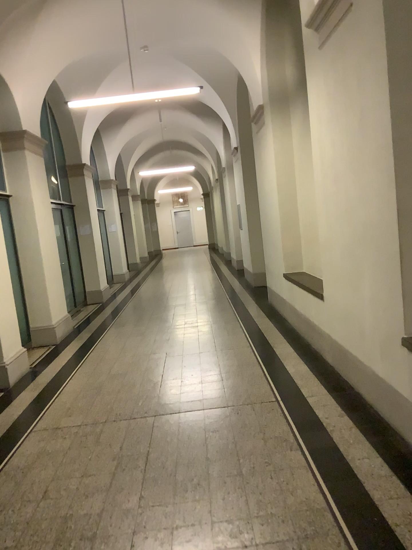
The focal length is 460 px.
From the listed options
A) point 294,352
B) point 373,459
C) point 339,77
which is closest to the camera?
point 373,459

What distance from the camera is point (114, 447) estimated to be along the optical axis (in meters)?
3.25

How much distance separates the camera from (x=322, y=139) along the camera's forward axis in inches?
152

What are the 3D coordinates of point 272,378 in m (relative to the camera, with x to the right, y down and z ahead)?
(0.63, 1.02, 4.26)

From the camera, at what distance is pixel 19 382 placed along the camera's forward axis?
469cm

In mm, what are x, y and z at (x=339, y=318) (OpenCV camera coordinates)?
(1166, 426, 3973)

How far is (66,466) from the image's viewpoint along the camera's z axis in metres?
3.04

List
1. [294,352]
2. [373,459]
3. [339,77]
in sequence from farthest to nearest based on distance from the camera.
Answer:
[294,352], [339,77], [373,459]

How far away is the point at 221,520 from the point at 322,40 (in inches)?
136

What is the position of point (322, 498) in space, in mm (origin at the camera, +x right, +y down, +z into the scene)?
(617, 1210, 2410)

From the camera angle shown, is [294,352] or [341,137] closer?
[341,137]

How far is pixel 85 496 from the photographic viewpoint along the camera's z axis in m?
2.67

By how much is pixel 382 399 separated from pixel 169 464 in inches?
61.1

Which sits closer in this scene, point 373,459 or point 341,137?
point 373,459

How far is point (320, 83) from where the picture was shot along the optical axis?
3799 mm

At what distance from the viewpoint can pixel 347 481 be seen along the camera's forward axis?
253 centimetres

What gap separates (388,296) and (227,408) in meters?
1.60

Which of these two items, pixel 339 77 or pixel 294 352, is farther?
pixel 294 352

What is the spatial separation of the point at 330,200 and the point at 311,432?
1871mm

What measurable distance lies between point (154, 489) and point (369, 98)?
2.69 metres

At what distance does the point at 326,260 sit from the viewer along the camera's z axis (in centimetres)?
416

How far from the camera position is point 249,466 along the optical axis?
9.22ft

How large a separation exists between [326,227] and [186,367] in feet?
6.72
